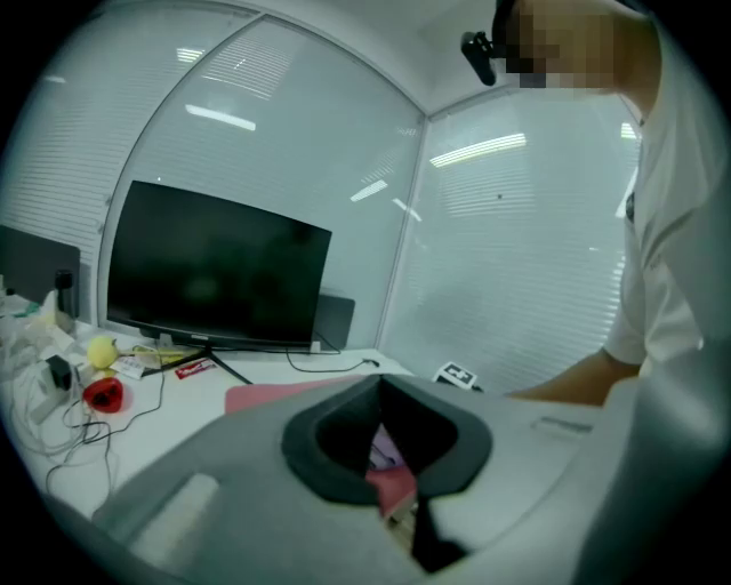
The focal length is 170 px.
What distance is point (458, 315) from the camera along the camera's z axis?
2.253 ft

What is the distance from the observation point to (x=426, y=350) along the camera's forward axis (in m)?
0.770

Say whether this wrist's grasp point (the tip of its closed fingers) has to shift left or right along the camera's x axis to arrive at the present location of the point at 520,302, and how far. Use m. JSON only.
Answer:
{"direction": "right", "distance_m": 0.525}

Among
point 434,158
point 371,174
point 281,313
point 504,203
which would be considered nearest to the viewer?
point 281,313

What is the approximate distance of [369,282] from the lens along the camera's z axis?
89.3 centimetres

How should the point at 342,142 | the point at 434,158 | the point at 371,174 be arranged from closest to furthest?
the point at 342,142
the point at 371,174
the point at 434,158

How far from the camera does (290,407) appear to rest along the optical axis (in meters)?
0.064

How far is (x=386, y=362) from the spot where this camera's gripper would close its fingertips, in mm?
778

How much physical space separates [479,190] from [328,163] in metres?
0.704

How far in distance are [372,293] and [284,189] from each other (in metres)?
0.637

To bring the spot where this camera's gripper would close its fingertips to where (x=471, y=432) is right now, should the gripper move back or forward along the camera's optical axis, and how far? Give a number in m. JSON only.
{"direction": "back", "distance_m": 0.067}

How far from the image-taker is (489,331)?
58.2 centimetres

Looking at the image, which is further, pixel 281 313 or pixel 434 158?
pixel 434 158

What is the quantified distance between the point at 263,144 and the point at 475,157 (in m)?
0.987

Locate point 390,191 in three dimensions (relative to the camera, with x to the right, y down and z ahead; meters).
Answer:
(0.093, -0.550, 0.872)

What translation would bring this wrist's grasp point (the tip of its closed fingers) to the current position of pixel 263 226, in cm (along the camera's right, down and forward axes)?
(-31.3, -23.1, 30.5)

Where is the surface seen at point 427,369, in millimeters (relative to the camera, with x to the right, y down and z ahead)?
(254, 368, 743)

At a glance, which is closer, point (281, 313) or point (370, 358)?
point (281, 313)

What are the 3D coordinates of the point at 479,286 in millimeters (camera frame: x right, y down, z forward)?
(432, -19, 640)

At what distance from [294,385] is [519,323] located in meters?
0.772

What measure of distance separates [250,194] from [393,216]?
700 millimetres

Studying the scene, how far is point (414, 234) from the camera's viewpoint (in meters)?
0.934

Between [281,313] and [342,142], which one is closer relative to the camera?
[281,313]

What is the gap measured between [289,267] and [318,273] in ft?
0.292

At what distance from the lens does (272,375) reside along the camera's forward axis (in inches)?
18.96

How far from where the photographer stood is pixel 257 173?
0.501 meters

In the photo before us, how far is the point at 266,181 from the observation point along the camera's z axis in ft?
1.735
